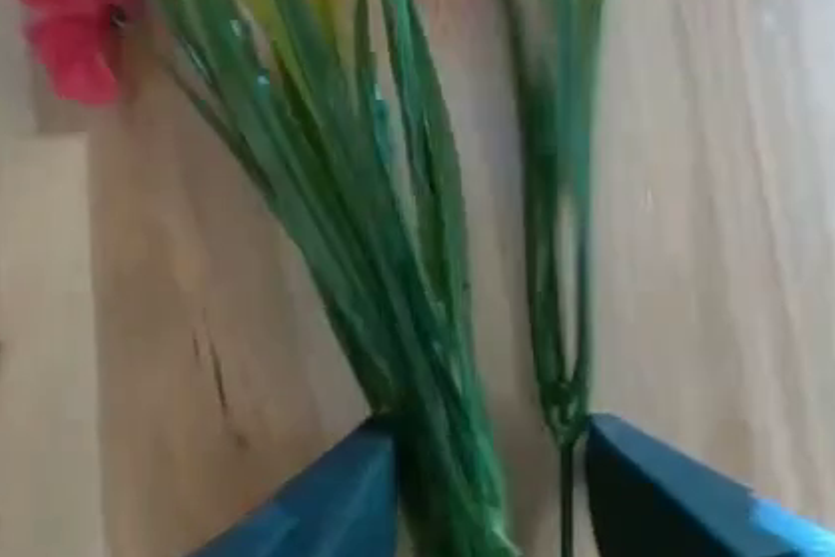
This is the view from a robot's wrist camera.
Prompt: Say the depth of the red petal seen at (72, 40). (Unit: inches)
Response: 4.4 in.

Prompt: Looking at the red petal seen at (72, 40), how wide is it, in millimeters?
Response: 13 mm.

